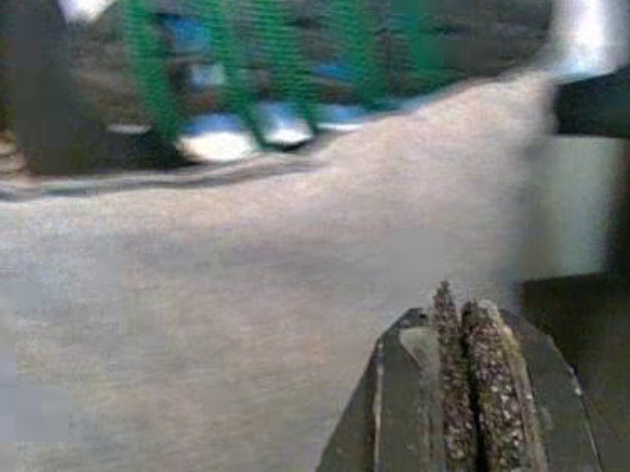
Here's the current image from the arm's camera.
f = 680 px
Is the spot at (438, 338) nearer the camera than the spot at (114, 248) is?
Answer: Yes
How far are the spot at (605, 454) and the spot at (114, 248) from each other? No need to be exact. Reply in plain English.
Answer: They're about 0.12 metres apart.
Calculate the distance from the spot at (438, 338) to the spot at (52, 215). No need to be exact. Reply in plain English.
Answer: I'd say 0.11 metres.
